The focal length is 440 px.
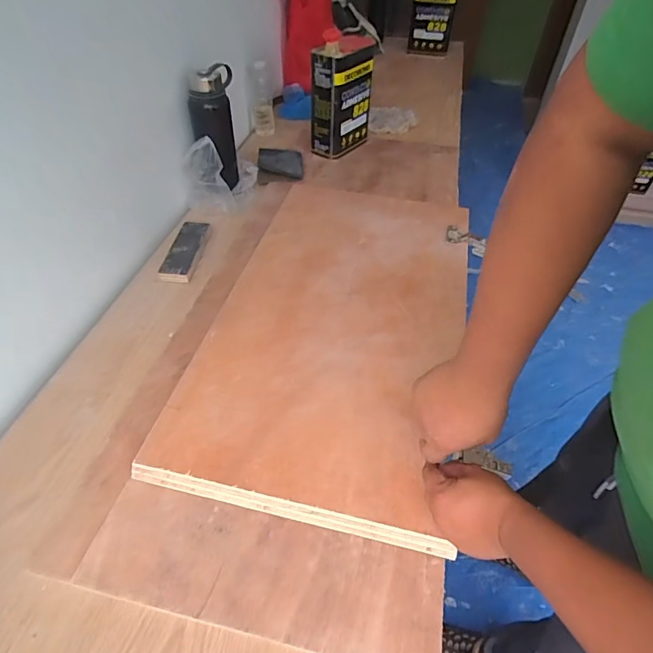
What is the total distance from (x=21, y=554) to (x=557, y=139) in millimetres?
667

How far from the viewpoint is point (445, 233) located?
0.910 m

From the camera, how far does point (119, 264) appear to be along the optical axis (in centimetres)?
105.1

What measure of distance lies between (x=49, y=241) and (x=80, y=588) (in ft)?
2.538

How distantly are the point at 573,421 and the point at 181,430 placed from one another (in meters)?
1.201

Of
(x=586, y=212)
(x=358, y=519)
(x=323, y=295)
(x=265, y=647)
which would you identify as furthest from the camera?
(x=323, y=295)

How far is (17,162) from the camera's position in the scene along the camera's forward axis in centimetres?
92.9

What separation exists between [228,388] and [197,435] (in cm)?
8.2

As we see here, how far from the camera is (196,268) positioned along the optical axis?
0.868 m

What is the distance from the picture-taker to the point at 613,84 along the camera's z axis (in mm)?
268

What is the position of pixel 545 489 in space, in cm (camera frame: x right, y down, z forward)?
(27.4, 20.4, 55.1)

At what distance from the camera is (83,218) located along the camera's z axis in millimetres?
981

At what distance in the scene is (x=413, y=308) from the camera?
758mm

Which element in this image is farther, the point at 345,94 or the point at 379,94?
the point at 379,94

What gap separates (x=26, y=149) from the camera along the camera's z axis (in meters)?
0.921

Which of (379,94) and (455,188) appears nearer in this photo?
(455,188)

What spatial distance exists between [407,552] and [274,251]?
563 mm

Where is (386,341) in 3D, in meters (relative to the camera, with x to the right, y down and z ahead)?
(0.096, 0.024, 0.705)

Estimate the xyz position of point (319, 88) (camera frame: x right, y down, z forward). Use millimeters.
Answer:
(-17, -573, 1062)

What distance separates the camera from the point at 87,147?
93.0cm

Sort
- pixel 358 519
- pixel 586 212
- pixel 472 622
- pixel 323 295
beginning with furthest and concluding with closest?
1. pixel 472 622
2. pixel 323 295
3. pixel 358 519
4. pixel 586 212

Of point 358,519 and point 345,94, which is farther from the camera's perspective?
point 345,94

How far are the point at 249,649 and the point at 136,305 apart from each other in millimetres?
570
